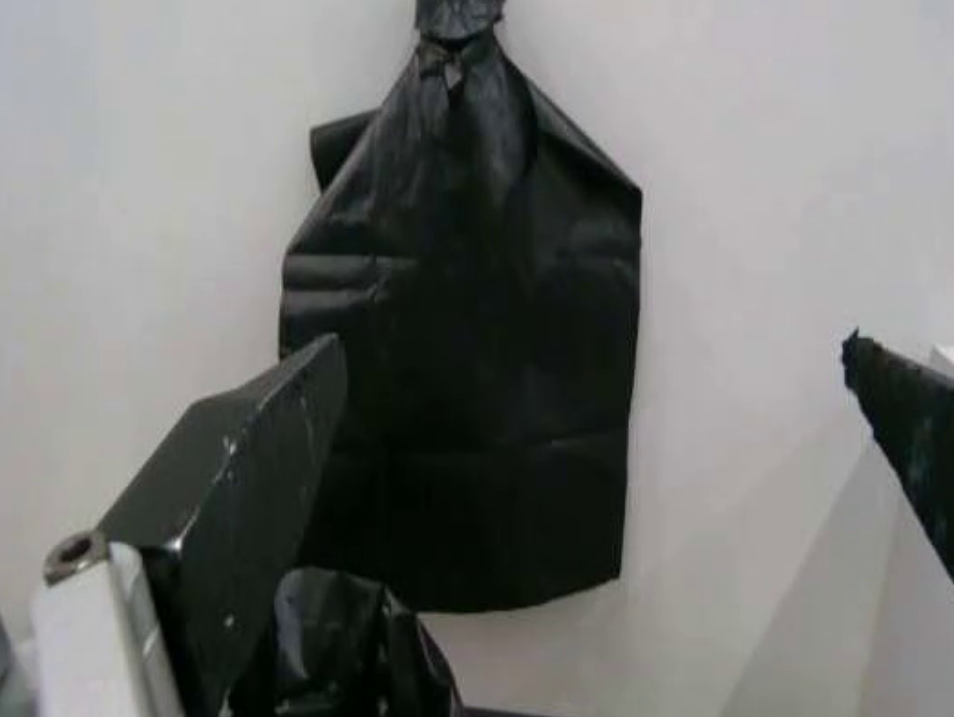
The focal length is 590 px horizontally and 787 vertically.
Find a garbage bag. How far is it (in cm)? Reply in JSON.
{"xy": [466, 247], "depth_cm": 48.0}
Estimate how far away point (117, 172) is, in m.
0.54
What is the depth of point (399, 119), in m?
0.46
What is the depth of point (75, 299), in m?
0.57
